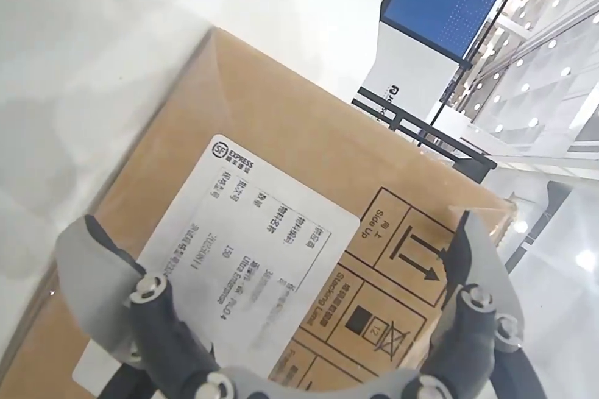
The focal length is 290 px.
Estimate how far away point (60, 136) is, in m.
0.096
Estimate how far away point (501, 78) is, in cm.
501.2
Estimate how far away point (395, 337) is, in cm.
12.5
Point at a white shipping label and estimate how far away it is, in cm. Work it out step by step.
Position in the image: (240, 253)
Edges: (164, 214), (310, 304)
Span in pixels = sqrt((310 - 164)^2 + (304 - 214)^2) = 172 px
Physical span ≈ 7.5 cm
Distance = focal length * physical span / span in pixels = 290 * 7.5 / 172 = 12.6 cm
